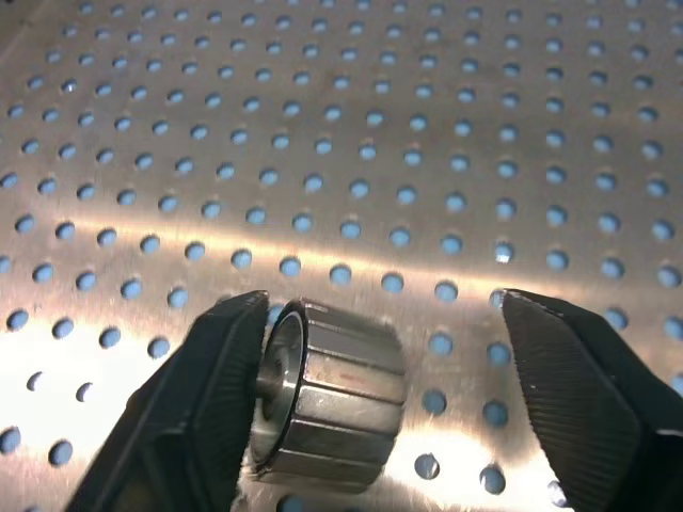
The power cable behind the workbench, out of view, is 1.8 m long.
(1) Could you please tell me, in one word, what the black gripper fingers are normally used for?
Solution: Grasping
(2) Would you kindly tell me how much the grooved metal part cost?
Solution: I can't tell from the photo.
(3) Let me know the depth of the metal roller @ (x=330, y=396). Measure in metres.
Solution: 0.082
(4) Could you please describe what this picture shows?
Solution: A shiny, grooved metal cylinder sits by the left one of two black gripper fingers, above a metal sheet full of round holes.
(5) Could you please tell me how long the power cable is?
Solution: It is 1.8 m long.
